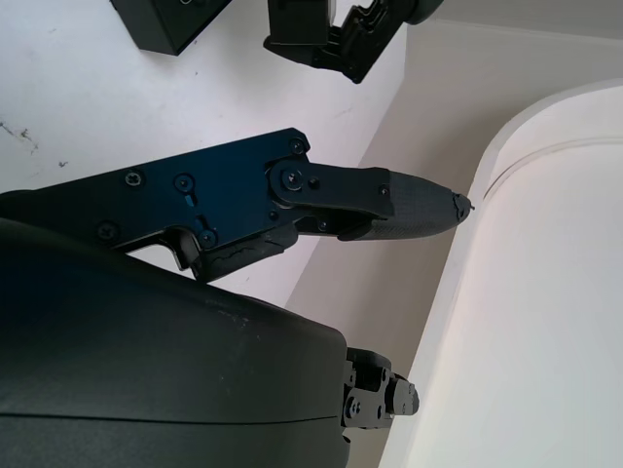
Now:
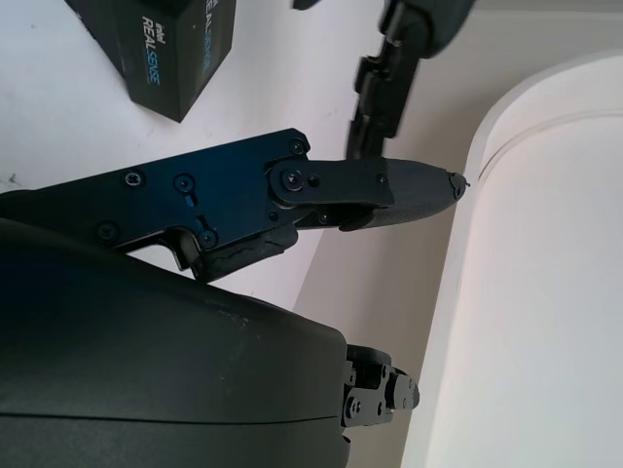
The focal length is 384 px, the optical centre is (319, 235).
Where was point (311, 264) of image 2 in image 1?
[311, 261]
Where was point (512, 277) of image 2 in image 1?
[509, 294]
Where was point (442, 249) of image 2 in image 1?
[442, 259]
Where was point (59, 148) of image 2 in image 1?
[74, 108]
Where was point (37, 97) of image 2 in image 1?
[57, 56]
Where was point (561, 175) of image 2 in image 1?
[568, 199]
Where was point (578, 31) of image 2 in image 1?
[599, 58]
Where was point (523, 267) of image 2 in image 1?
[520, 285]
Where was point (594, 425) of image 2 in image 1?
[576, 449]
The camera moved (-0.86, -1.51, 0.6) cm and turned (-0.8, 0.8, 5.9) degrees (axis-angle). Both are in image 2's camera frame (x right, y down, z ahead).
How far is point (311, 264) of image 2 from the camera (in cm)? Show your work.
In image 1: (311, 261)
Lens distortion: small
With the camera's turn undone = (311, 261) rotated by (0.8, -0.8, -5.9) degrees = (308, 257)
Shift in y = 257 - 264 = -7 px, too small to triangulate
Depth ~ 86.0 cm
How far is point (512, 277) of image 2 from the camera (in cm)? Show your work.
In image 1: (509, 294)
Lens distortion: small
With the camera's turn undone = (509, 294) rotated by (0.8, -0.8, -5.9) degrees = (507, 269)
Shift in y = 269 - 277 = -8 px, too small to triangulate
Depth ~ 77.0 cm
